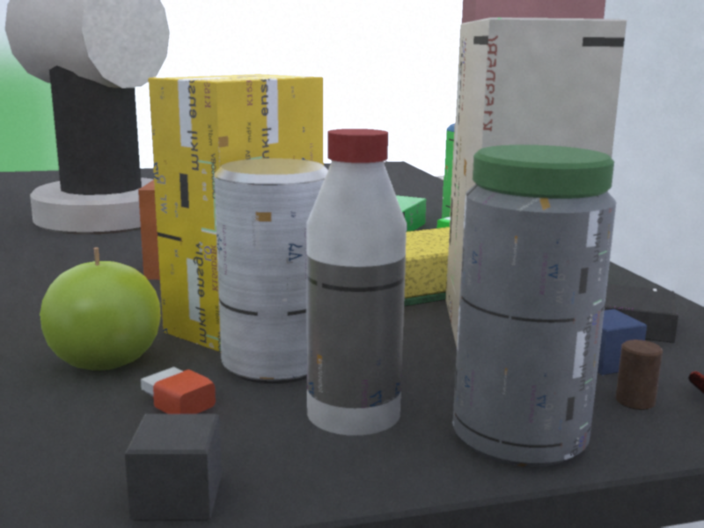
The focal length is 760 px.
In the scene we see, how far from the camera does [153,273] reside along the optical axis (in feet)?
2.056

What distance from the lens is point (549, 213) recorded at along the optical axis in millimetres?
318

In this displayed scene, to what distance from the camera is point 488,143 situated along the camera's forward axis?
1.286 ft

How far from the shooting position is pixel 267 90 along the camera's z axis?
18.44 inches

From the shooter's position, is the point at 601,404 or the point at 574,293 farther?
the point at 601,404

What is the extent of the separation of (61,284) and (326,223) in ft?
0.566

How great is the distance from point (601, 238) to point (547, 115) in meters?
0.086

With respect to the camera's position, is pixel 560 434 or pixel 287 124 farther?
pixel 287 124

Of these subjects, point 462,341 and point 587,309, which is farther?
point 462,341

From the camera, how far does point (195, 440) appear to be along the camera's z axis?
314 mm

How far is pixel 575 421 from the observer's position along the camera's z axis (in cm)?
35.1

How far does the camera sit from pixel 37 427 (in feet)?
1.279

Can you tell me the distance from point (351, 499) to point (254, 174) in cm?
17.6

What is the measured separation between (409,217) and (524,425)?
0.449 metres

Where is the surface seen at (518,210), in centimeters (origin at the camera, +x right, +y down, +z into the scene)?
(7.0, -2.2, 32.2)

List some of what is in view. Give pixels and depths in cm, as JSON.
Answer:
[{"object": "jar", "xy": [532, 301], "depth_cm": 33.0}, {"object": "cylinder", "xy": [639, 374], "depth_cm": 41.0}, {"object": "can", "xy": [264, 265], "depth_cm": 41.7}, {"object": "bottle", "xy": [355, 289], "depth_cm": 36.4}]

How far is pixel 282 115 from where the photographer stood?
1.586ft

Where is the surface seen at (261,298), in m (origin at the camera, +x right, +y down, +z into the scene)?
(-0.050, 0.019, 0.423)
